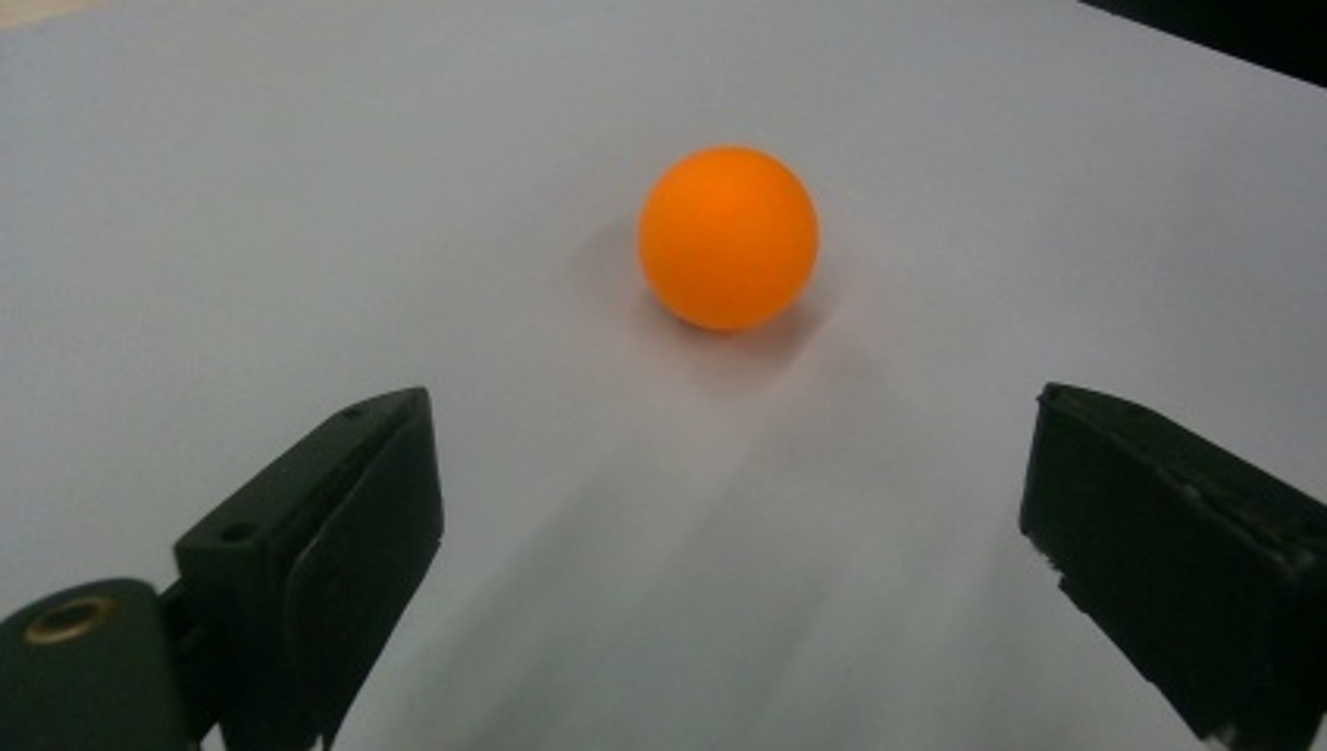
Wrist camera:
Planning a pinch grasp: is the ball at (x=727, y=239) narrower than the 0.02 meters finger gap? no
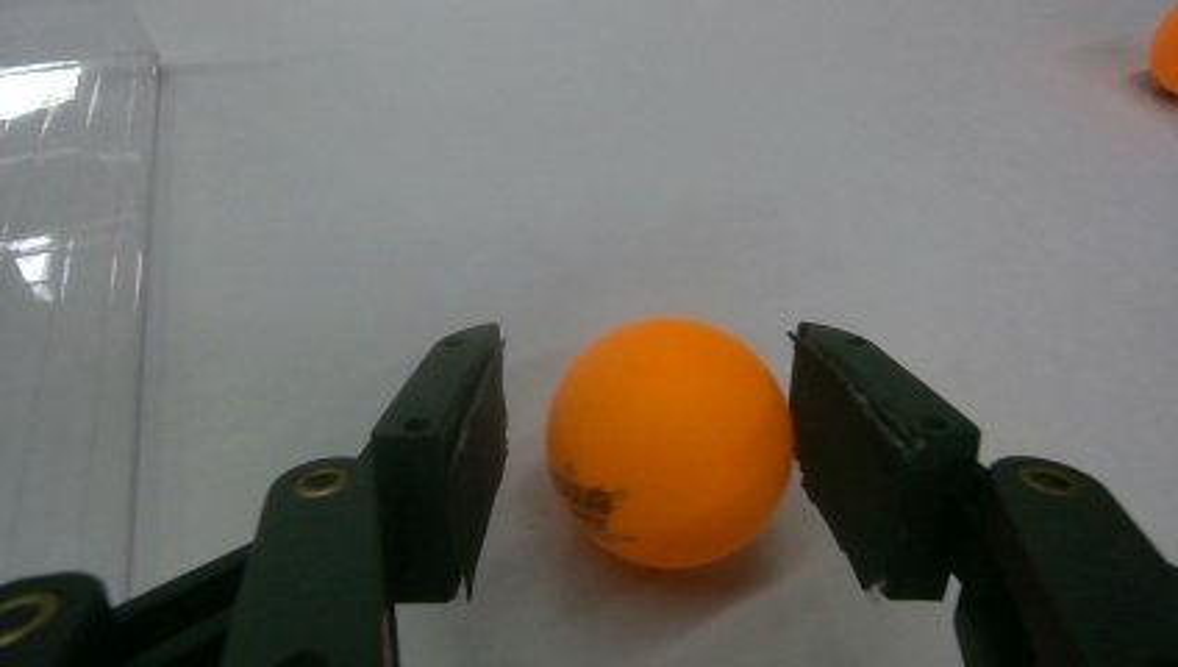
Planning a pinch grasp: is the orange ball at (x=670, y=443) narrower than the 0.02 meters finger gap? no
